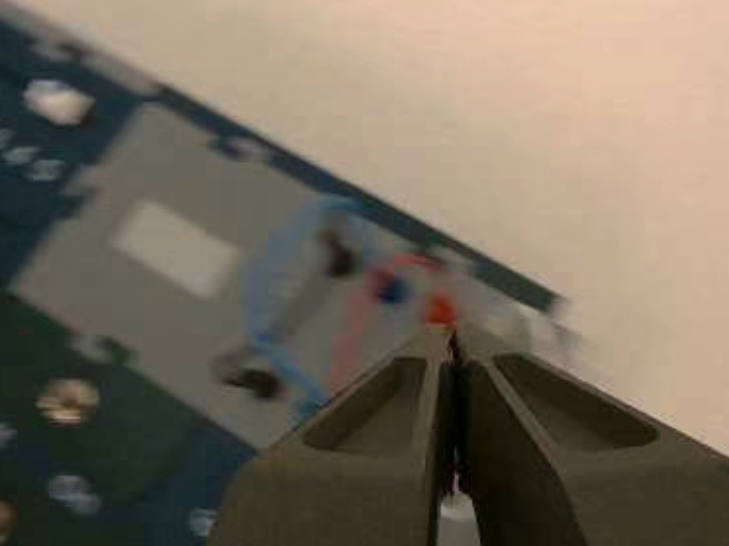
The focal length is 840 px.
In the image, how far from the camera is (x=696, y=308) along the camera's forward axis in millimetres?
399

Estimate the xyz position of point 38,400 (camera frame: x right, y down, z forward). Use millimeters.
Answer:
(-129, 50, 339)

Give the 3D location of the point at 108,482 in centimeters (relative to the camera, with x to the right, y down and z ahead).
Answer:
(-9.7, 8.0, 32.7)

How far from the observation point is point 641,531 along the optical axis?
7.3 cm

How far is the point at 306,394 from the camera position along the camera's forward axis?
1.070ft

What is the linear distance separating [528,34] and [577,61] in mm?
31

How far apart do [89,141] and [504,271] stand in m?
0.19

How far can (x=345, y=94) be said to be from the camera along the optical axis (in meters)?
0.45

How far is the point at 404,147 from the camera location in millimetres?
438

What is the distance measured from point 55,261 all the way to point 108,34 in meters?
0.18

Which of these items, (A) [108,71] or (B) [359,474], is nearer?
(B) [359,474]

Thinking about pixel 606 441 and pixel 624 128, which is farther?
pixel 624 128

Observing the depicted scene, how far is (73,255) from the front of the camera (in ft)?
1.16

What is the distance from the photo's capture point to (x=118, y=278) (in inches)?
13.68

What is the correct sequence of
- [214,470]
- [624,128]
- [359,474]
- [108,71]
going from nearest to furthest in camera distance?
[359,474] < [214,470] < [108,71] < [624,128]

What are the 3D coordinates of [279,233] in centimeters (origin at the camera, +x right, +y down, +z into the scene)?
(-3.5, -1.6, 34.4)

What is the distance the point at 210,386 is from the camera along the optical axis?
33.2 cm

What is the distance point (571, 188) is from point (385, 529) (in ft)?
1.21

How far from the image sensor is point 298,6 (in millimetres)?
468

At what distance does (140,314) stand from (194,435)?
55 millimetres

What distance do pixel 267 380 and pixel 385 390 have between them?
0.741 feet

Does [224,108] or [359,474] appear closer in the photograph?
[359,474]

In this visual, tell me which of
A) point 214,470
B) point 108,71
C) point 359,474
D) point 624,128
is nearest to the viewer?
point 359,474
